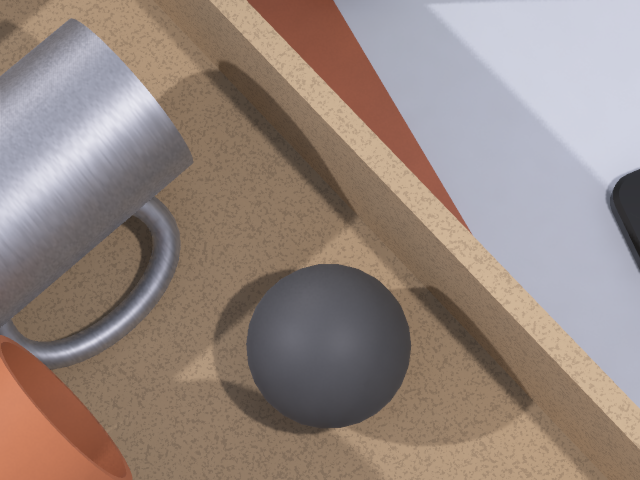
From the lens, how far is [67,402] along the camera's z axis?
2.152 feet

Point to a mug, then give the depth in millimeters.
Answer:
(81, 181), 637 millimeters

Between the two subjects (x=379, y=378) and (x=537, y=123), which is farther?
(x=537, y=123)

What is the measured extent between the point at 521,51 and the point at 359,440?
0.161 m

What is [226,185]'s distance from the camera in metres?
0.711

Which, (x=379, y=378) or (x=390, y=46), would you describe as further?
(x=390, y=46)

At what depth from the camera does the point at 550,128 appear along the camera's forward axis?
28.33 inches

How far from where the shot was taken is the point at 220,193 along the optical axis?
0.710 meters

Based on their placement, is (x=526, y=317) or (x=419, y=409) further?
(x=419, y=409)

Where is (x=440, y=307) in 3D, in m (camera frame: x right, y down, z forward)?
(0.044, 0.024, 0.697)

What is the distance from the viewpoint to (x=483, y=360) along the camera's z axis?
0.692 m

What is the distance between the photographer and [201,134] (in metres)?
0.716

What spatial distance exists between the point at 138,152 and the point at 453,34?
0.149m

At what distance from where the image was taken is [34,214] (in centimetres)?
63.3

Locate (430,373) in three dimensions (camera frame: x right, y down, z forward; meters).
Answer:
(0.040, 0.048, 0.691)

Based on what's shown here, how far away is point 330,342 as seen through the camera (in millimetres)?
637

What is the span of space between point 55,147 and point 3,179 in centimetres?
2.0
